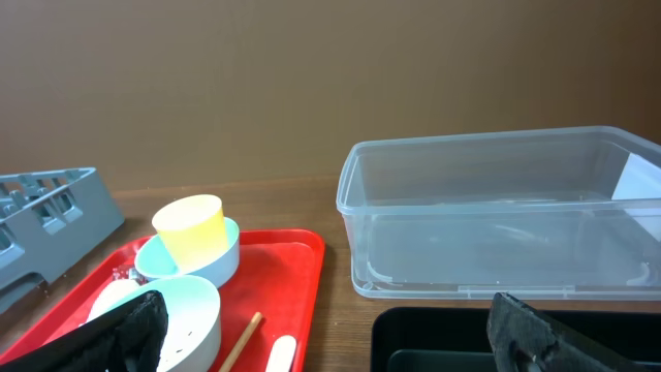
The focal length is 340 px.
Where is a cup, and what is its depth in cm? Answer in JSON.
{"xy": [189, 221], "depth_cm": 35.3}
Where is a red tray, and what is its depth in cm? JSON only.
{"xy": [272, 287], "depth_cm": 37.3}
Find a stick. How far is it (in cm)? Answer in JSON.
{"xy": [232, 357], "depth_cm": 28.9}
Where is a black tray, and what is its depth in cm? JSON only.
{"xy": [428, 339], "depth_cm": 27.2}
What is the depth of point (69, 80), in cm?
61.2
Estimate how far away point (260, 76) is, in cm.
56.9
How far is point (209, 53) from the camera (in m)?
0.561
